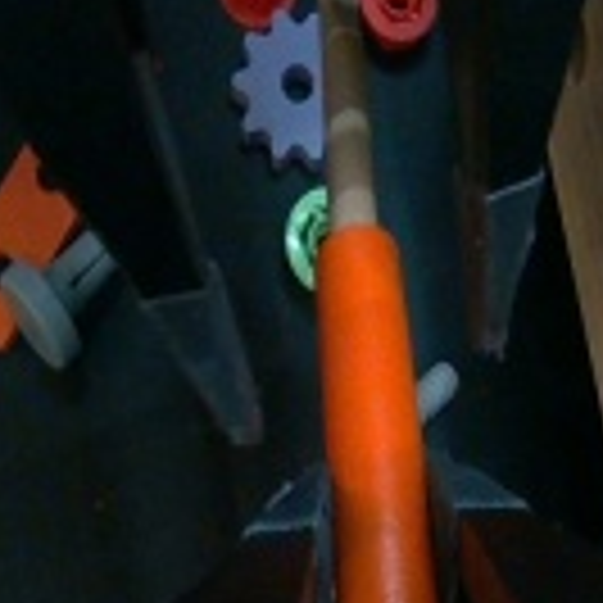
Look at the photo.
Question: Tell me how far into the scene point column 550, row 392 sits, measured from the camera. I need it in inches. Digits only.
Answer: 10.7

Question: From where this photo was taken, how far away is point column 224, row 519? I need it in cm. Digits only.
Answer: 25.9

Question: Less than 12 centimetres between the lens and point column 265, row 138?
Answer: nope

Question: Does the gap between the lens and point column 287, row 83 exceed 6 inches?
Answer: yep

